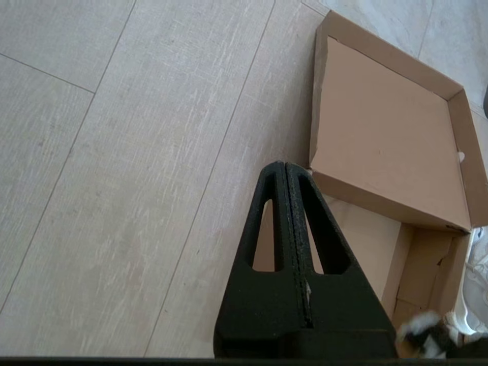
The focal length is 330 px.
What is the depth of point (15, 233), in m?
0.387
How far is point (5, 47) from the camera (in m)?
0.389
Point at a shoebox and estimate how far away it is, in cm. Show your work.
Pixel: (398, 172)
Edge pixels: (362, 29), (431, 309)
Apparent span = sqrt((431 - 362)**2 + (309 - 29)**2) = 288 px
Actual span ~ 47.3 cm
Distance from the camera = focal length * actual span / apparent span = 330 * 47.3 / 288 = 54.2 cm
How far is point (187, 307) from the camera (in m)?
0.464
